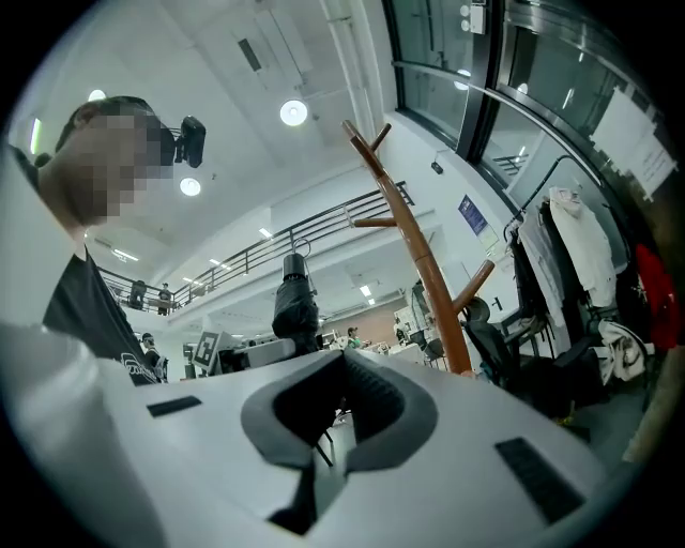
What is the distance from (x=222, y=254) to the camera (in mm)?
4875

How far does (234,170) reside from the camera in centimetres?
321.5

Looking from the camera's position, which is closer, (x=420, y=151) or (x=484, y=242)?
(x=484, y=242)

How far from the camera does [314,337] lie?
0.21m

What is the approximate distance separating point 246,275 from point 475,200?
3885mm

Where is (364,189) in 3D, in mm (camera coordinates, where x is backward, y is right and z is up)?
(-3253, 456, 1755)

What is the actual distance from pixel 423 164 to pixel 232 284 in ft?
13.64

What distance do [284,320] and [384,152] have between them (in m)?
4.21

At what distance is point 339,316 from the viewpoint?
567.6 cm

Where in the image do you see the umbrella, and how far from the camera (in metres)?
[294,306], 0.216 metres

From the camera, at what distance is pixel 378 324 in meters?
5.28

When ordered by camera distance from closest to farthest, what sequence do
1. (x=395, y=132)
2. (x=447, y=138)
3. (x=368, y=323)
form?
(x=447, y=138) → (x=395, y=132) → (x=368, y=323)

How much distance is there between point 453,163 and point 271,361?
243.8cm

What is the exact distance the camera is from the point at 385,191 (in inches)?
11.18

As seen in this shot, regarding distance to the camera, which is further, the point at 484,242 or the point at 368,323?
the point at 368,323

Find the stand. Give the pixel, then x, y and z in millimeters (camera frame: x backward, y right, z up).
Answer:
(412, 241), at (-243, 110, 48)

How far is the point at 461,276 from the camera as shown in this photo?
2.07m

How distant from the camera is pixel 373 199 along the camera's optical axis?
3.05m

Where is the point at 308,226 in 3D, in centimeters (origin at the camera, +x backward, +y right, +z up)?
(-320.0, -70.2, 92.2)
